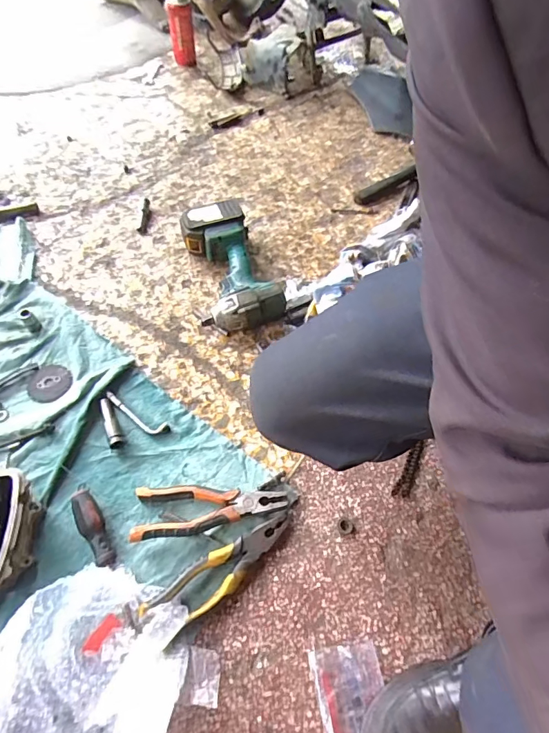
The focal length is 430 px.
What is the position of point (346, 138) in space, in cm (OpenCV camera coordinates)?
(18.2, -57.9, 107.2)

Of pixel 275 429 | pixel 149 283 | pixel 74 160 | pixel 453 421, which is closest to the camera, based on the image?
pixel 453 421

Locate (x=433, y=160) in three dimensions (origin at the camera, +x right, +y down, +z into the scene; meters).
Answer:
(0.064, -0.083, 0.170)

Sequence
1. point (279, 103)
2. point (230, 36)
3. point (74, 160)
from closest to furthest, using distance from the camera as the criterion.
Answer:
point (74, 160)
point (279, 103)
point (230, 36)

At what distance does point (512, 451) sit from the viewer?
0.214 m

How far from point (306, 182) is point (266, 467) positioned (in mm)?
663

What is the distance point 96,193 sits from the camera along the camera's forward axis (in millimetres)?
897

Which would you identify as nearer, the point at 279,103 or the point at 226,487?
the point at 226,487

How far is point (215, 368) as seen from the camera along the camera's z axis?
2.287ft

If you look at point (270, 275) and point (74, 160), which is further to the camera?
point (74, 160)

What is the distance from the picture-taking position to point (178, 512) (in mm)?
574

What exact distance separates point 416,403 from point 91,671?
44.5 cm

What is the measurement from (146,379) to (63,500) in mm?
201

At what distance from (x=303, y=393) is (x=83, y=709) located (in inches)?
15.17

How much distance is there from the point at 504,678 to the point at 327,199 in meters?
0.844

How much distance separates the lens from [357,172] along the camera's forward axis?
998 millimetres

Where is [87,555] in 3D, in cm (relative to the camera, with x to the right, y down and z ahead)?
(-23.6, 23.7, 55.4)

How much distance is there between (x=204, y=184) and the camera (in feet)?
3.083

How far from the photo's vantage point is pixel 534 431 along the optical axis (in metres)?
0.195

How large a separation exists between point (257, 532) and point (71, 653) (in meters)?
0.230

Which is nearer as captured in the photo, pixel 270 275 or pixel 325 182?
pixel 270 275

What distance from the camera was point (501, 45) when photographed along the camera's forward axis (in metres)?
0.106

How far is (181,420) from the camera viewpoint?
645mm
